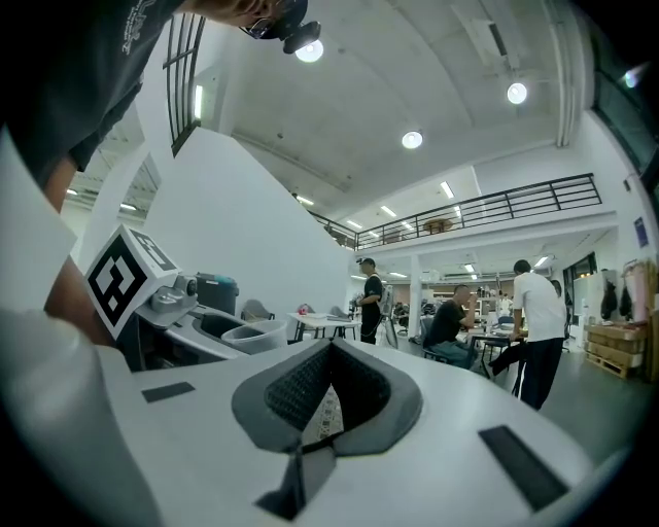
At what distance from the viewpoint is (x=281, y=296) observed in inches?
101.96

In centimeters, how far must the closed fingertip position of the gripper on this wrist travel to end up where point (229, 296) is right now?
180.5

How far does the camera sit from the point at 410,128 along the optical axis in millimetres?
3389

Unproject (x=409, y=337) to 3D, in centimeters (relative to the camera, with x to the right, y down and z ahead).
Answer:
(201.6, 193.1, 357.0)

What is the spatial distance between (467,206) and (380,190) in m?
3.018

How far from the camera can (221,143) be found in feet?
6.679

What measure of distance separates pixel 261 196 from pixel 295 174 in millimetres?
4102

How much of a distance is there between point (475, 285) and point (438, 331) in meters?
3.260

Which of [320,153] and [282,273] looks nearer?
[282,273]

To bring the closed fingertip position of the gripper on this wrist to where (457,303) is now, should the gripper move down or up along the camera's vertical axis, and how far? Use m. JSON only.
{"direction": "down", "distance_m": 0.436}

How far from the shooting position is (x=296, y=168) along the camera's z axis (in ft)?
17.954

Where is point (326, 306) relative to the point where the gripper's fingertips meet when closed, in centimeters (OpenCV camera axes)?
(-8.2, 85.8, 306.9)

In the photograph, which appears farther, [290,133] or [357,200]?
[357,200]

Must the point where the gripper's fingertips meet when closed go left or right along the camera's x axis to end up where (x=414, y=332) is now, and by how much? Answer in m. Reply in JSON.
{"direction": "right", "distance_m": 2.111}

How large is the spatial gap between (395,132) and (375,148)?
0.864m

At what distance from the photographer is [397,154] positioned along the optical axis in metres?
4.423

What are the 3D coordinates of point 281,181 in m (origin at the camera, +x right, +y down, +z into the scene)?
(-2.165, -3.533, 6.215)

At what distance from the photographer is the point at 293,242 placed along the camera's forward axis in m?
2.827

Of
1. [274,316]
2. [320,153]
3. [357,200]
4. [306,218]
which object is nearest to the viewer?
[274,316]

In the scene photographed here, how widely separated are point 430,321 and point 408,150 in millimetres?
5125

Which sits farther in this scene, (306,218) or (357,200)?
(357,200)

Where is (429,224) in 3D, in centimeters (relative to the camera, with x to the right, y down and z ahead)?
(290.0, -110.6, 408.9)

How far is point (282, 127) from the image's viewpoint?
394.4 cm

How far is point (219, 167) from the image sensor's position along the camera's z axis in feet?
6.673

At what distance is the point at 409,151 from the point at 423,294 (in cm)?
447.6

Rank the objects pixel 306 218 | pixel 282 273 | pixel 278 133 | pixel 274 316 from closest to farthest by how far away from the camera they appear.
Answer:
pixel 274 316, pixel 282 273, pixel 306 218, pixel 278 133

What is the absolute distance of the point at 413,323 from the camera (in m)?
3.581
